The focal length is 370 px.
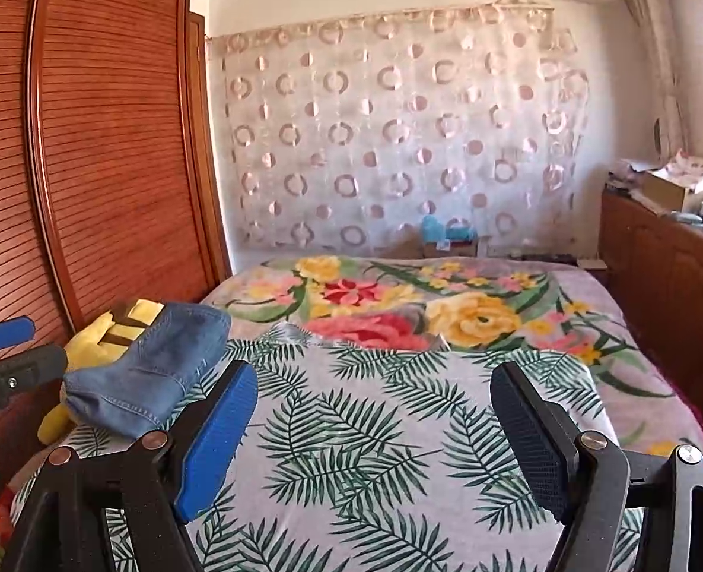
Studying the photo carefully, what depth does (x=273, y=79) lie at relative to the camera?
1973 mm

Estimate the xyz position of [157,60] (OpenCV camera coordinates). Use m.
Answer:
(-0.707, -0.784, 1.002)

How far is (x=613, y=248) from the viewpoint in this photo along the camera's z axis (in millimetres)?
1717

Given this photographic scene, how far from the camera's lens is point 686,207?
1.089m

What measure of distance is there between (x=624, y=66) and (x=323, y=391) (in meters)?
2.416

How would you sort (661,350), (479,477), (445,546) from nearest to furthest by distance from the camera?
1. (445,546)
2. (479,477)
3. (661,350)

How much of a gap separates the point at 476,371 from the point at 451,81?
186.4cm

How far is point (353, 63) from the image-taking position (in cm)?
185.1

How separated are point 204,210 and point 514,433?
1.502m

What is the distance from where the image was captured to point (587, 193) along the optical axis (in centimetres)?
182.4

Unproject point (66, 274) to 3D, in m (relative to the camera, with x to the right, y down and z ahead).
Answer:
(-0.754, -0.021, 0.761)

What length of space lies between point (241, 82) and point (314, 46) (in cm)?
52.7

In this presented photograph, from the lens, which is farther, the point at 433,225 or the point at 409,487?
the point at 433,225

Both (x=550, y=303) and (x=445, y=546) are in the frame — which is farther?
(x=550, y=303)

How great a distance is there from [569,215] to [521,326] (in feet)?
4.204

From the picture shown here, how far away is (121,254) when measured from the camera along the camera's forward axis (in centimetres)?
97.3

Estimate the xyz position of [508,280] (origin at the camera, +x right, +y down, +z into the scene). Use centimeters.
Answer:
(58.3, -1.9, 129.6)

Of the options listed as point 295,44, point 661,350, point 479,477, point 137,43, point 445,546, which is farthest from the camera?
point 295,44

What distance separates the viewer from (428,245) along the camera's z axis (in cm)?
207.6

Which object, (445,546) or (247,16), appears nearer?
(445,546)

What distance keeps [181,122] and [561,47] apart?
2.016 meters

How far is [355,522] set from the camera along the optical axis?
0.933 feet

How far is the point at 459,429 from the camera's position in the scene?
377 mm
